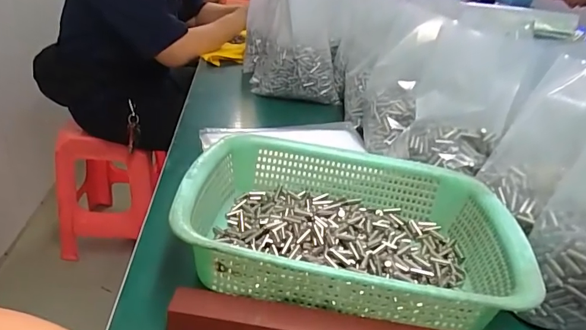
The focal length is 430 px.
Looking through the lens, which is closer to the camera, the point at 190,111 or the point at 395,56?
the point at 395,56

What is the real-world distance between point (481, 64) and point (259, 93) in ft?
1.465

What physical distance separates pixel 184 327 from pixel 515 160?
15.26 inches

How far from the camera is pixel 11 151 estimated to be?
1.393 metres

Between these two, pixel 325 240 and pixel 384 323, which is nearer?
pixel 384 323

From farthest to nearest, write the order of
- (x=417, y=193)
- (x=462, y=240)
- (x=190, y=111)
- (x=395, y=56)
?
(x=190, y=111)
(x=395, y=56)
(x=417, y=193)
(x=462, y=240)

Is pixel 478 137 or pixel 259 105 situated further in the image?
pixel 259 105

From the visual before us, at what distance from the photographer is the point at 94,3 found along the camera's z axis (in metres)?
1.051

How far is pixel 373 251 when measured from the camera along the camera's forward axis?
40.4 centimetres

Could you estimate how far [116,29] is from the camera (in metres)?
1.084

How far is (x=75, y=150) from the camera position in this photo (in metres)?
1.316

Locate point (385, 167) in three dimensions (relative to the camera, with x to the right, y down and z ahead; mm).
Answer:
(104, 3, 504)

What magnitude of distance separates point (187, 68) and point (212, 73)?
14.9 cm

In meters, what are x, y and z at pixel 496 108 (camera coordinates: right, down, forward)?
(0.231, -0.064, 0.517)

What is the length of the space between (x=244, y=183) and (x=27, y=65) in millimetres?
1053

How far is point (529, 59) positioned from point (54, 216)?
5.889ft

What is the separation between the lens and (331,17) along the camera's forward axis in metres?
0.915

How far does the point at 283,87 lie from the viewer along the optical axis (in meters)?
0.861

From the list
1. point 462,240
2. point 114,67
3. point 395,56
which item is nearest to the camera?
point 462,240

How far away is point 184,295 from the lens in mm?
321

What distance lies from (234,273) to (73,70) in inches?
43.32

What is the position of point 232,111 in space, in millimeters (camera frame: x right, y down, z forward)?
(-128, -111, 895)

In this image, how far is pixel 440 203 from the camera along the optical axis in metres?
0.496
